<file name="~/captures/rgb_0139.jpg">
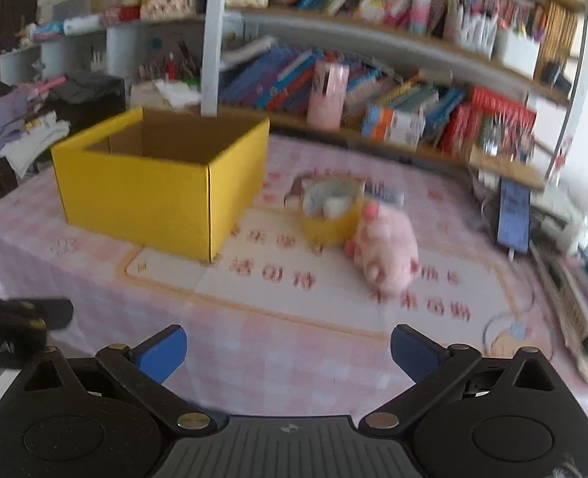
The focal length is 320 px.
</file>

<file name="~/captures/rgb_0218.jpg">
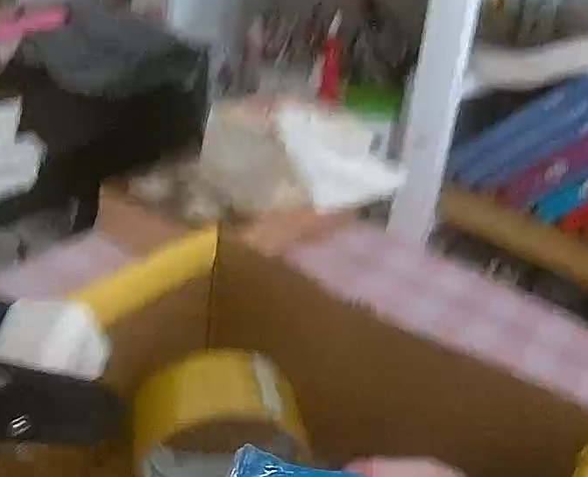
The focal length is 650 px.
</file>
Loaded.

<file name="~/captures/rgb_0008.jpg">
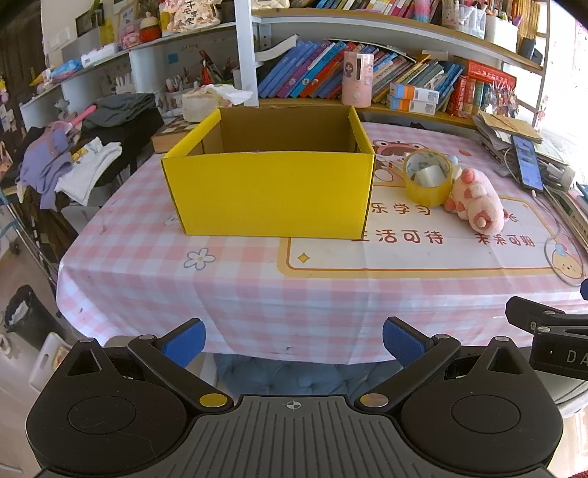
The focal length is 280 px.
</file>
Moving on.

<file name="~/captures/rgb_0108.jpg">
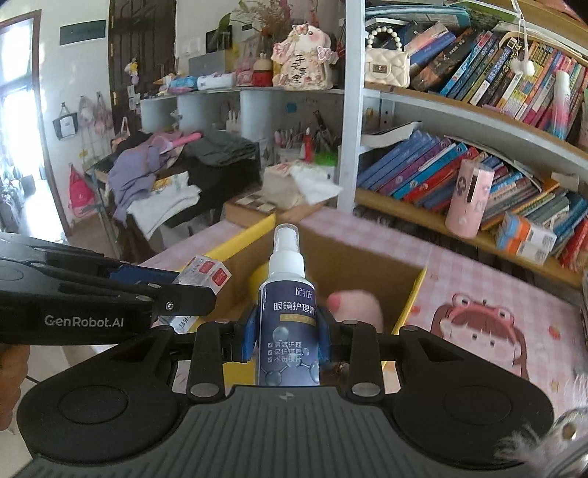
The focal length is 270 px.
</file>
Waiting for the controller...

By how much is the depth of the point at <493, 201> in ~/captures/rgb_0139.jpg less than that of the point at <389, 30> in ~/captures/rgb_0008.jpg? 0.130 m
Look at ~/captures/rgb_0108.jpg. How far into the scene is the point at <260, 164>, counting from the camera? 0.921 m
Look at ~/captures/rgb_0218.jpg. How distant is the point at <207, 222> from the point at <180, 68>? 0.363 m
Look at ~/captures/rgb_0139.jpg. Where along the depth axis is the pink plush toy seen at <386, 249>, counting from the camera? 0.338 m
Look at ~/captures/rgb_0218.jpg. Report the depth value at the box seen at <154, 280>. 0.338 m
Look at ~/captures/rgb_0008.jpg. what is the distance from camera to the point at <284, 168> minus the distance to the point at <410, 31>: -0.295 m
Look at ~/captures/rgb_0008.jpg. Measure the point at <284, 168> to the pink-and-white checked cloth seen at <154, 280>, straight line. 0.207 m
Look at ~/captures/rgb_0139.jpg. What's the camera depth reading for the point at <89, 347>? 0.396 m
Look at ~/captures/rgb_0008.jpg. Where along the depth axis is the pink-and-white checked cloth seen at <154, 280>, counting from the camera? 0.311 m
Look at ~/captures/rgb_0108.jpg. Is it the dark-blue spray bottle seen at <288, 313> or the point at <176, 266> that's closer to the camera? the dark-blue spray bottle seen at <288, 313>
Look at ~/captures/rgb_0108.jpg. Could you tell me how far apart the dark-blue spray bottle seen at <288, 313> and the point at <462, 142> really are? 0.639 m
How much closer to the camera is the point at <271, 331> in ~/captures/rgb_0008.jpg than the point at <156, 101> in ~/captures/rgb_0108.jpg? 0.842 m
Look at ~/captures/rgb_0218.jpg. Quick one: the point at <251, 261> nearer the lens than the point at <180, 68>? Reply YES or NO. YES
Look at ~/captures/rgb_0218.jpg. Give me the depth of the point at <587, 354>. 0.517 m
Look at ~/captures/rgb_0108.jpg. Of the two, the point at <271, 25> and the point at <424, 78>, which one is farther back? the point at <271, 25>
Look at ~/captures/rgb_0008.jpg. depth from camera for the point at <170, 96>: 0.801 m
